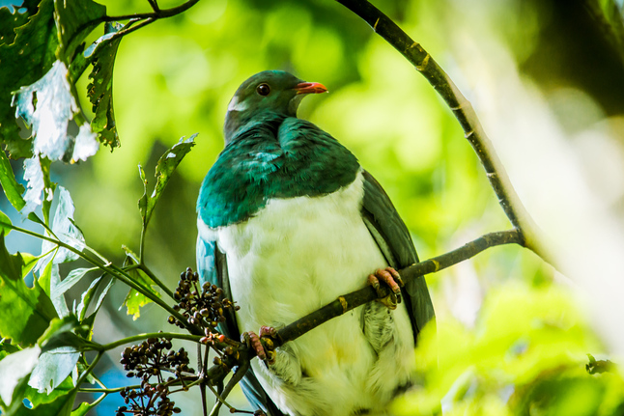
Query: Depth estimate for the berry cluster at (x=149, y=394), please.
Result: 0.624 meters, roughly.
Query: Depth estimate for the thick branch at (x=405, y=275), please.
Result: 0.714 meters, roughly.
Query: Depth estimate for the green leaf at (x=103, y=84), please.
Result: 0.595 meters, roughly.
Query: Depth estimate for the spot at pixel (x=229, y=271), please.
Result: 0.857 meters, roughly.
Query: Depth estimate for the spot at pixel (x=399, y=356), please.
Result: 0.892 meters, roughly.
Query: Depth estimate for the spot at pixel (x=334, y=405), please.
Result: 0.913 meters, roughly.
